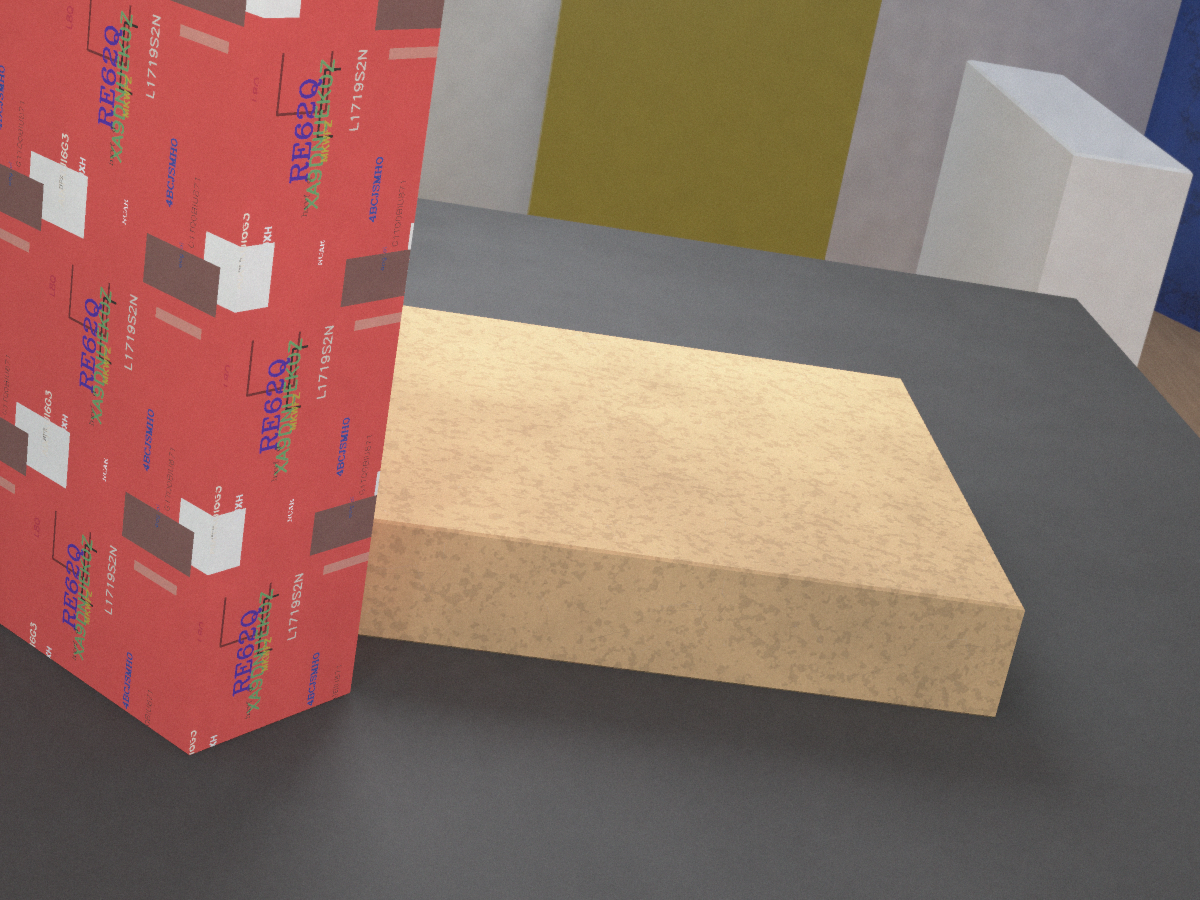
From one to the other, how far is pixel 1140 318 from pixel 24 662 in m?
2.310

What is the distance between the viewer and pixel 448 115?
3.422m

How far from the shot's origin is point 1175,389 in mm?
3773

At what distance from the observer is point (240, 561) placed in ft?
1.514

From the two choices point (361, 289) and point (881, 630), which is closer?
point (361, 289)

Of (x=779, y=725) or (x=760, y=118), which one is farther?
(x=760, y=118)

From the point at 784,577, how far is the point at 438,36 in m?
0.187

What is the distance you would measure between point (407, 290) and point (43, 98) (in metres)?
0.387

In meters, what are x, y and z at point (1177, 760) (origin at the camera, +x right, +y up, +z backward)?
(0.169, -0.091, -0.559)

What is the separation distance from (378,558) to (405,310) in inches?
7.30

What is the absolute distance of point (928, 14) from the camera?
3863 millimetres

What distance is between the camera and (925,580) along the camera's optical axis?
0.556m

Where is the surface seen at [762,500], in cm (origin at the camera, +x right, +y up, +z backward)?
(5.0, -1.6, -59.2)

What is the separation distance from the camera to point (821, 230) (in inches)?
103.55

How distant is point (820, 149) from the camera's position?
2.587 meters

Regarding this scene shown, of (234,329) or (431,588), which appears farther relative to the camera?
(431,588)

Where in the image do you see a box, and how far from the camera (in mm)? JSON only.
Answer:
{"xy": [679, 518], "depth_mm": 568}

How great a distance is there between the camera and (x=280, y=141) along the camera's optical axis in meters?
0.422
